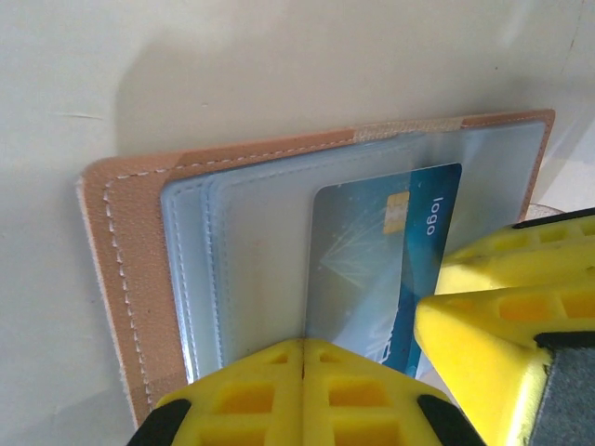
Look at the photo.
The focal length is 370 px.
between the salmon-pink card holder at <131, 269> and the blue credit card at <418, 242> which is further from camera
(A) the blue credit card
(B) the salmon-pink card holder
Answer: A
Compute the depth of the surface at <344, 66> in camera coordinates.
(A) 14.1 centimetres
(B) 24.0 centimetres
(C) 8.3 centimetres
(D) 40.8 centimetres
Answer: C
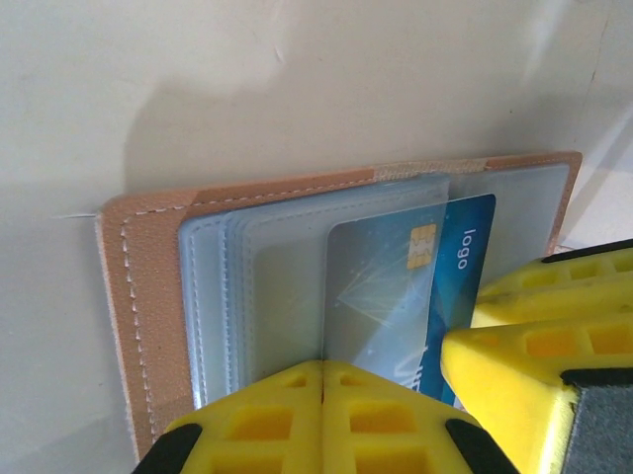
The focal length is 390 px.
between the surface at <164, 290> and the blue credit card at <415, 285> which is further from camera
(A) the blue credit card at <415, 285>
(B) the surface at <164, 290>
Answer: A
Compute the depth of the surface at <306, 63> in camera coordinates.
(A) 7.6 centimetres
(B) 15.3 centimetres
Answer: A
